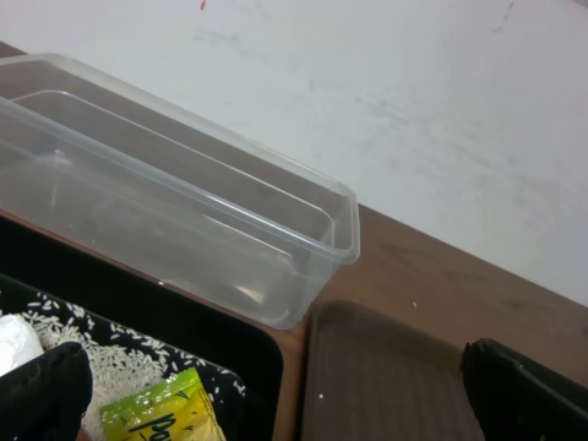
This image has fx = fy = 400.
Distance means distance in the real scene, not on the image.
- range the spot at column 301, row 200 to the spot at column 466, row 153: 0.323m.
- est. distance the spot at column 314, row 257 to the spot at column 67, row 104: 0.287m.
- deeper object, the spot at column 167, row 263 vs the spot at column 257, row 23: The spot at column 257, row 23.
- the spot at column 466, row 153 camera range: 0.598m.
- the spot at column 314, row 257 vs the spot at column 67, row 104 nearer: The spot at column 314, row 257.
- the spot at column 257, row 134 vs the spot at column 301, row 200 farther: The spot at column 257, row 134.
